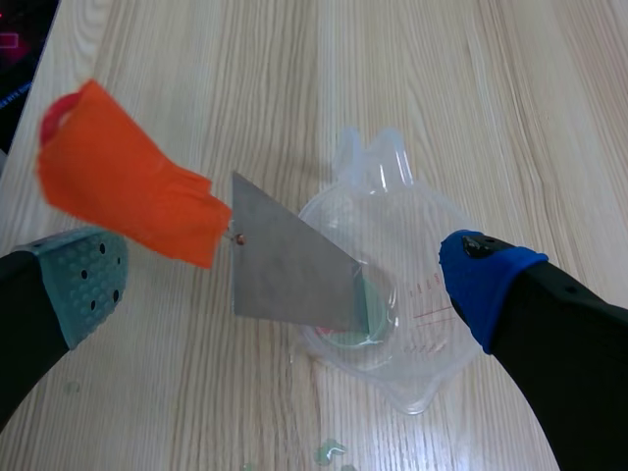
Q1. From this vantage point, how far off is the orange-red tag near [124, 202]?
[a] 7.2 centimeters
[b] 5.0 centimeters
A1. a

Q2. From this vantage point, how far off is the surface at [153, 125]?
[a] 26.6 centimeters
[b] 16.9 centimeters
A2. a

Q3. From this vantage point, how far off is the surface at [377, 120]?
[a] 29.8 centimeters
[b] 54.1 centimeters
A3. a

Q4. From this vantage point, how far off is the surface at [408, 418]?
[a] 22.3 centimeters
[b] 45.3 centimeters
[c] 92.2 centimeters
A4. a

